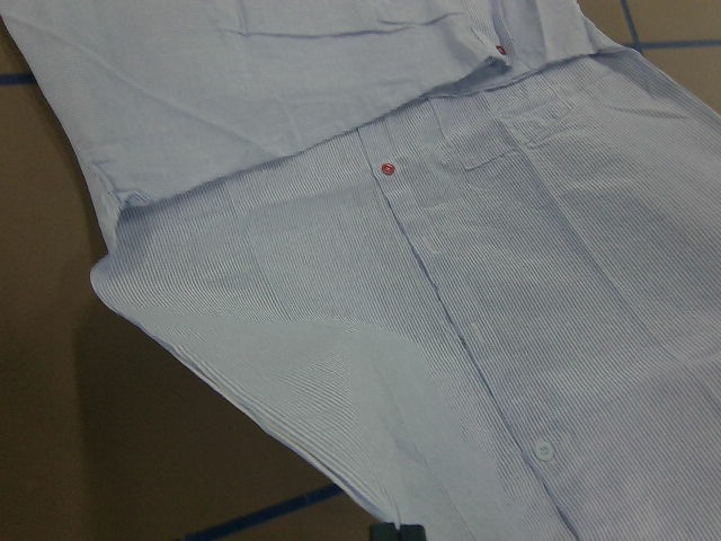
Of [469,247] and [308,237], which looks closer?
[308,237]

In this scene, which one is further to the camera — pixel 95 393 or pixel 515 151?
pixel 515 151

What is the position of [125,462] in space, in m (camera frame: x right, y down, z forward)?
(-0.163, 0.131, 0.363)

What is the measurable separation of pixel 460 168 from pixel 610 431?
0.791 feet

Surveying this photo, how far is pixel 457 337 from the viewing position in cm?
41.2

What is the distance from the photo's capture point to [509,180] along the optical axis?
1.517ft

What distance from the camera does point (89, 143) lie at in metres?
0.369

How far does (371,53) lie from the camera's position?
0.463 meters

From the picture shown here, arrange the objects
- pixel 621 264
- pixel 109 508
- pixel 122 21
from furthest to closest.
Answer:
pixel 621 264 → pixel 122 21 → pixel 109 508

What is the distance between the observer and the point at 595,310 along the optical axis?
437mm

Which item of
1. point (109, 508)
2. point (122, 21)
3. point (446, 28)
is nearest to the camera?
point (109, 508)

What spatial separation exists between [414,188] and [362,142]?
0.195ft

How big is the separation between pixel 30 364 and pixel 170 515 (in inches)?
5.54

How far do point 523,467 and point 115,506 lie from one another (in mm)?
285

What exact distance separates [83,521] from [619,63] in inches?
24.92

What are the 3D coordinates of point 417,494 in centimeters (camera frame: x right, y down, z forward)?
(3.0, 11.9, 28.2)

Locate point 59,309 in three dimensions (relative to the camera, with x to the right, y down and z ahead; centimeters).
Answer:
(-20.9, 2.5, 36.3)

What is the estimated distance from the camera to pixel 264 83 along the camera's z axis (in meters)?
0.418

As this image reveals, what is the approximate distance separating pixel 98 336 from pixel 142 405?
2.26 inches

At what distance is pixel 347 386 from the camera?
317 millimetres

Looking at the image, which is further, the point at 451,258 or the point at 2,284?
the point at 451,258

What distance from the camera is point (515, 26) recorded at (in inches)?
20.59

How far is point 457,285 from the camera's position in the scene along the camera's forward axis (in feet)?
1.414
